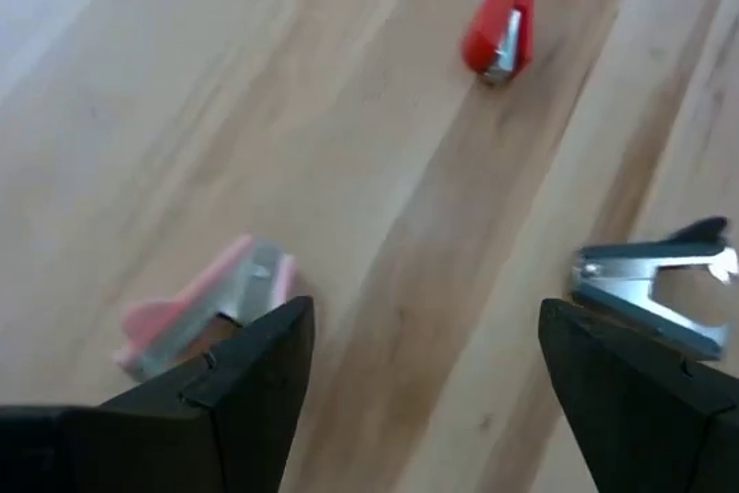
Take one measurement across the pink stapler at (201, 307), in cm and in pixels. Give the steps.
Real size ≈ 6.0 cm
Opposite edges: (117, 361), (288, 253)
Apparent size = √((288 − 117)² + (361 − 253)²) = 202 px
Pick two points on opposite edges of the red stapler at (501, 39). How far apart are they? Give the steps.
Real size ≈ 2.8 cm
Opposite edges: (463, 39), (533, 39)
Apparent size = 533 − 463 = 70 px
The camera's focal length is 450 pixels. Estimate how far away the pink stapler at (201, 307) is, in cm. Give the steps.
Depth = focal length × real size ÷ apparent size = 450 × 6.0 ÷ 202 = 13.4 cm
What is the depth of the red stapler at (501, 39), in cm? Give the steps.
Depth = focal length × real size ÷ apparent size = 450 × 2.8 ÷ 70 = 18.0 cm
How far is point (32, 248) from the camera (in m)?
0.141
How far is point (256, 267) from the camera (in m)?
0.145
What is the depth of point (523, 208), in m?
0.180
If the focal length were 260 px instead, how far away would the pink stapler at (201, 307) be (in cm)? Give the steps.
Depth = focal length × real size ÷ apparent size = 260 × 6.0 ÷ 202 = 7.7 cm
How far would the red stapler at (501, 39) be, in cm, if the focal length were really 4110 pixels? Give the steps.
Depth = focal length × real size ÷ apparent size = 4110 × 2.8 ÷ 70 = 164.4 cm
